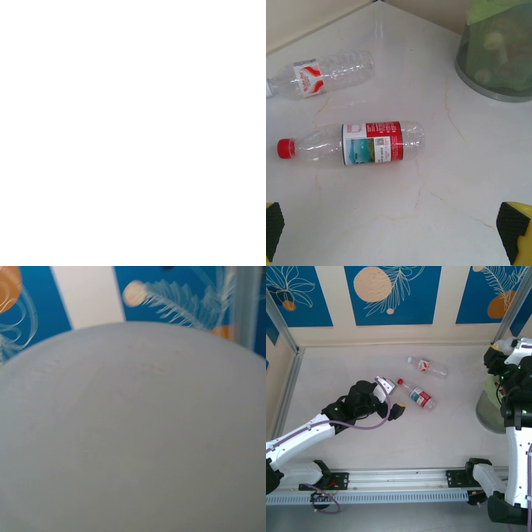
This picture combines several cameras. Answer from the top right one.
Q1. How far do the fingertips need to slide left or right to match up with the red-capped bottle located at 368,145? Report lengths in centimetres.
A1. 2.8 centimetres to the left.

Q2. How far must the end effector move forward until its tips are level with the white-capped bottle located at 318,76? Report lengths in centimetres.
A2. 34.6 centimetres.

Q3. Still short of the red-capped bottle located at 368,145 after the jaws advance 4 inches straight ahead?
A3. Yep.

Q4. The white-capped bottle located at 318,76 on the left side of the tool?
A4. Yep.

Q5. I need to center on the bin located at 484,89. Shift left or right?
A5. Right.

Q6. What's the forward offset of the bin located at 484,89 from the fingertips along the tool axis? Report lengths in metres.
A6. 0.389 metres.

